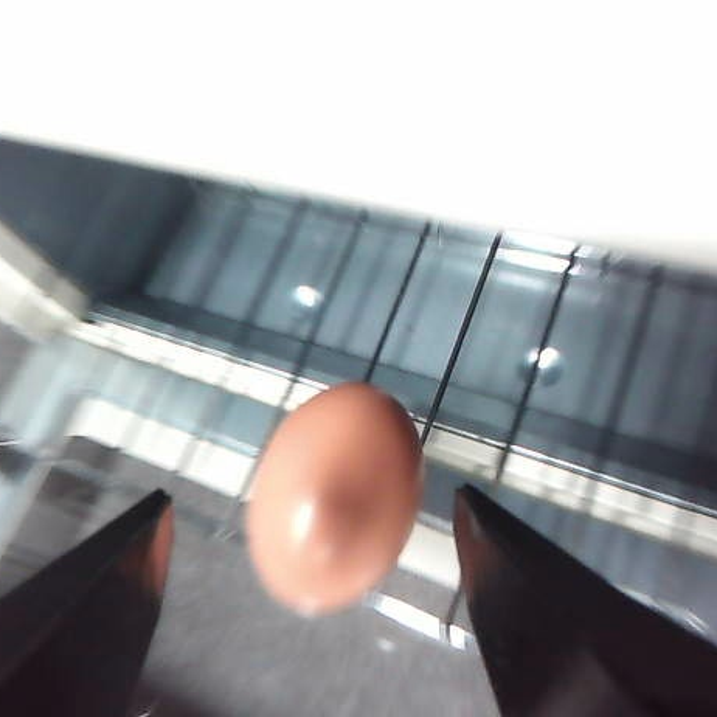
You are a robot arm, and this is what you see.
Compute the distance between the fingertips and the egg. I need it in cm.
5.3 cm
